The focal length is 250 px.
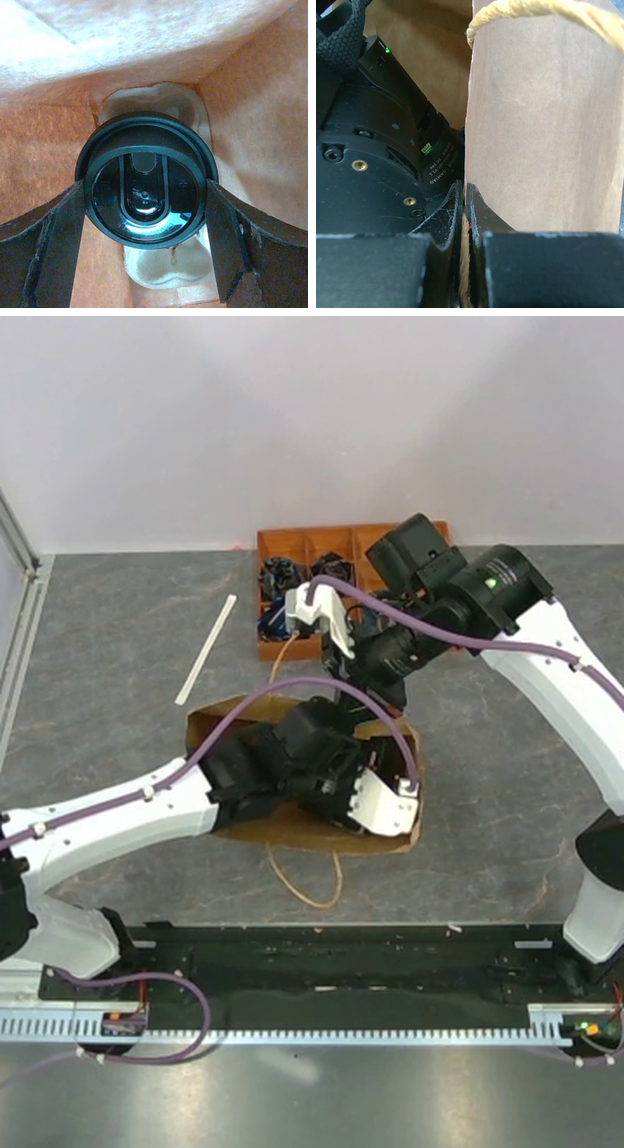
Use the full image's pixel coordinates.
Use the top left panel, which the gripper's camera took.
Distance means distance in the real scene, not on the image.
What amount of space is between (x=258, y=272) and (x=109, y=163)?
94 millimetres

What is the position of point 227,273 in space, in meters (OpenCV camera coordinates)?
(0.029, 0.047, 0.099)

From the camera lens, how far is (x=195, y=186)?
14.4 cm

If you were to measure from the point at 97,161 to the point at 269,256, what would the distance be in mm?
94

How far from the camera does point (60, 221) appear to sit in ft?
0.31

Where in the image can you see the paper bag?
[274,128]

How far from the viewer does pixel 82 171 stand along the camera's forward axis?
0.494 feet

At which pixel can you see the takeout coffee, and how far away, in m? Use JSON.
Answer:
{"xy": [144, 183], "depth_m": 0.152}

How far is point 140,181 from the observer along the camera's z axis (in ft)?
0.50

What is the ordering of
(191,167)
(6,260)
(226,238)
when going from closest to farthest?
1. (6,260)
2. (226,238)
3. (191,167)

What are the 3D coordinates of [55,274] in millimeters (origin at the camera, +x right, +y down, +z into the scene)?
(-35, 43, 89)

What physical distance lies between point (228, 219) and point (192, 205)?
52 mm

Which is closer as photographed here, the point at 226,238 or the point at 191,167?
the point at 226,238

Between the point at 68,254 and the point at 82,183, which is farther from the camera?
the point at 82,183

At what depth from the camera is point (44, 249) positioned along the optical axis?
7.9 cm

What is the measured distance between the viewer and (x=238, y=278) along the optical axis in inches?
3.41

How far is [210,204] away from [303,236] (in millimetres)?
59

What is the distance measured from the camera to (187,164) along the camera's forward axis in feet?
0.44

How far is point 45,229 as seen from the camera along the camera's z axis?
0.275 feet

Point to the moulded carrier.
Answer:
(161,272)
